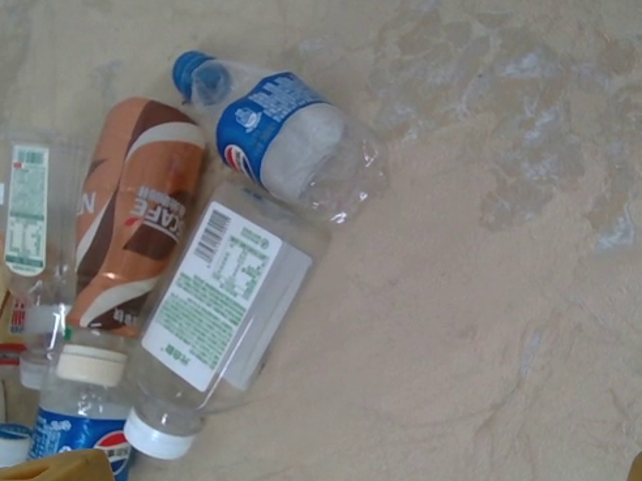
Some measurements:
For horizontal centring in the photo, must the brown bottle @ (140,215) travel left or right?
Right.
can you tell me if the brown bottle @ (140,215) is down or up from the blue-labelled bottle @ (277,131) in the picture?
Down.
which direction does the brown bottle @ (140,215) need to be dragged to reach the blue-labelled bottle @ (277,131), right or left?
Right.
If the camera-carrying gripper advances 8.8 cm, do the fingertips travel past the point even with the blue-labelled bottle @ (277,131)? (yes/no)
No.
